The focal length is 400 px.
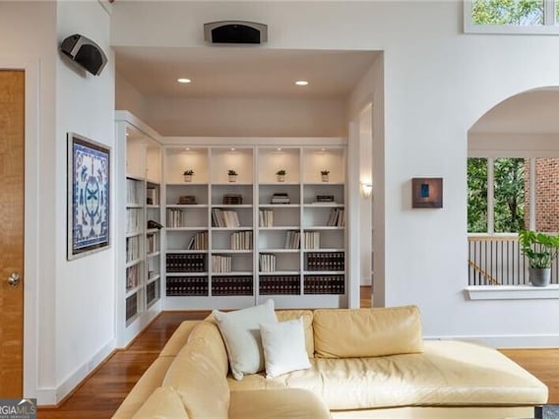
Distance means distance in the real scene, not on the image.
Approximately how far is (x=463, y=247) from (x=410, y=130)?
1.28 m

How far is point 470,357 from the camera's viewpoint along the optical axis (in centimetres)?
260

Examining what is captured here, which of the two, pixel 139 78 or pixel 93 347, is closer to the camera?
pixel 93 347

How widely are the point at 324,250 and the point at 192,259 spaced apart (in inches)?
72.8

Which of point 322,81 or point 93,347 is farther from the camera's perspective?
point 322,81

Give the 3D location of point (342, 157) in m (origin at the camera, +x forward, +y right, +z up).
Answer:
(5.68, 0.91, 0.74)

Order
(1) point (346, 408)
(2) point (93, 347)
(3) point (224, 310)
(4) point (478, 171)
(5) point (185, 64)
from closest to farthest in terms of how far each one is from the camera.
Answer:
(1) point (346, 408) → (2) point (93, 347) → (5) point (185, 64) → (3) point (224, 310) → (4) point (478, 171)

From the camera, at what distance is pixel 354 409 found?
2.27m

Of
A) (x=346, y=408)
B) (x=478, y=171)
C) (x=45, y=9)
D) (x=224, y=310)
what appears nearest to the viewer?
(x=346, y=408)

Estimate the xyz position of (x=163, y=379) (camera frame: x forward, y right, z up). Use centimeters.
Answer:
(187, -54, -79)

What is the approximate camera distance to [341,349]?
268 centimetres

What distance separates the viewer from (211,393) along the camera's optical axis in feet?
5.95

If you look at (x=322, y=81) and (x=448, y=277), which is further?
(x=322, y=81)

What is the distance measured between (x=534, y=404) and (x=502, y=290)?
6.08 feet

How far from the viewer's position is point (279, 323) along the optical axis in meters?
2.56

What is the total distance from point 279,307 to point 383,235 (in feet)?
7.26

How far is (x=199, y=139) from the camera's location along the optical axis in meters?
5.47

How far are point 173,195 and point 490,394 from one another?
463 centimetres

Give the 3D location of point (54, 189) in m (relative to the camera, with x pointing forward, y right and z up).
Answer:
(2.96, -1.64, 0.15)

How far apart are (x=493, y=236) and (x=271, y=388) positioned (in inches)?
259

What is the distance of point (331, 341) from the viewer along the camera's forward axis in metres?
2.70

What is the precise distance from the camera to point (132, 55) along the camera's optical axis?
4.18 metres

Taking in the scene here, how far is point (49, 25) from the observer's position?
2979mm
